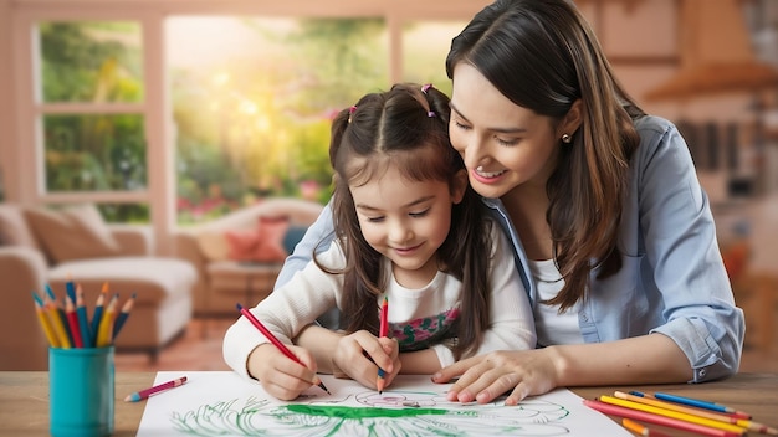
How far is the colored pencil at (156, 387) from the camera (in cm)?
107.9
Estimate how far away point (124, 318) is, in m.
0.898
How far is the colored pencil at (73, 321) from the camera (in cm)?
86.8
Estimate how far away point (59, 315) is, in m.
0.870
